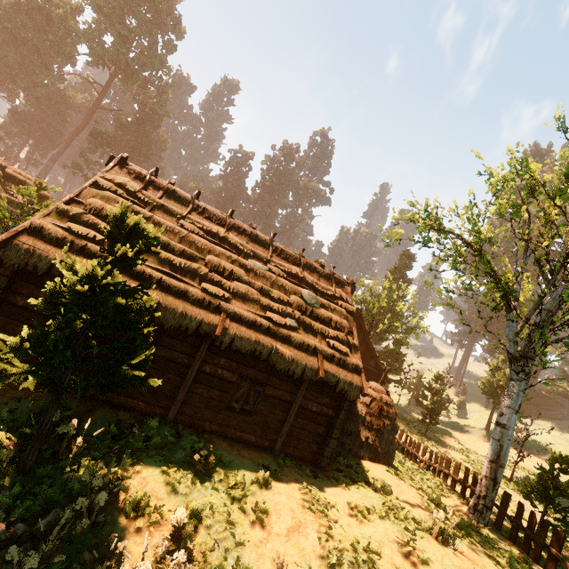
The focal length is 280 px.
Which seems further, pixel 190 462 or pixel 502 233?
pixel 502 233

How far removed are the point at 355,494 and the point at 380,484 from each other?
119 centimetres

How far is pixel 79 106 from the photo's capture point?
62.2 m

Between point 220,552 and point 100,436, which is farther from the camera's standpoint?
point 100,436

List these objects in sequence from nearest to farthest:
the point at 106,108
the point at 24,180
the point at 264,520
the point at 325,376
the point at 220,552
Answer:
the point at 220,552
the point at 264,520
the point at 325,376
the point at 24,180
the point at 106,108

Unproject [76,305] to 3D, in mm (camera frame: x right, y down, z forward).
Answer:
(-4107, 413, 5629)

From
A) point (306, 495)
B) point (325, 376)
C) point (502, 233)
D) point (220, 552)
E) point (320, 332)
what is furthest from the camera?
point (502, 233)

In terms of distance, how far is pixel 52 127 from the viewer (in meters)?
53.1

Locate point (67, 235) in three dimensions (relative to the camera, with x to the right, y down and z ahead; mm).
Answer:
(-6429, -1459, 8414)

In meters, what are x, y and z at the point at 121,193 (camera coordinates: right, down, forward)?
(-6.27, -3.50, 10.93)

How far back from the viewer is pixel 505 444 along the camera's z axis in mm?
10773

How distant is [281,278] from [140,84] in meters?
60.2

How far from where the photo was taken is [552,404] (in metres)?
52.4

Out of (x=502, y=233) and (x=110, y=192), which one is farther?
(x=502, y=233)

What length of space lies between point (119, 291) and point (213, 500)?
5.87 m

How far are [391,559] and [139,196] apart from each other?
13604 millimetres

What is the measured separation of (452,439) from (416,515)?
26708mm

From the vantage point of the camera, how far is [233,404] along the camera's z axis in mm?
9969

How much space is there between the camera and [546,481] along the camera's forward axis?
35.8 feet

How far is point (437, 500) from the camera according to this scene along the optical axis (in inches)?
413

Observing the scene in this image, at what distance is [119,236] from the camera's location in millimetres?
6727

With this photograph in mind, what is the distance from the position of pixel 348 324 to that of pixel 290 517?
769 cm

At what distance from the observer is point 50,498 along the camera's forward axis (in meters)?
6.02
